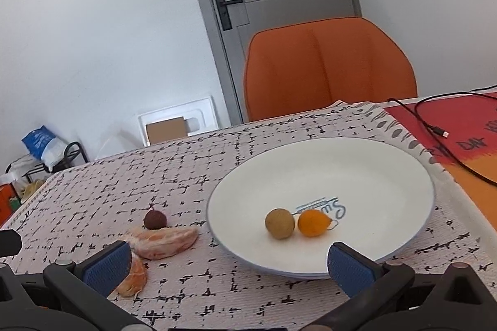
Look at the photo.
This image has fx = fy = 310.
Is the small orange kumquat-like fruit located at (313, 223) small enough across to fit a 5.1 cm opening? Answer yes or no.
Yes
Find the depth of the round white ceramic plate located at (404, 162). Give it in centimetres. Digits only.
26.8
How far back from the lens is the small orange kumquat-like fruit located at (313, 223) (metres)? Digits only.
0.252
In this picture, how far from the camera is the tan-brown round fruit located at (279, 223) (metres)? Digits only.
0.258
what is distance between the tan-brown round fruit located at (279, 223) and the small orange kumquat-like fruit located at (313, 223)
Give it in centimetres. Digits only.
3.0
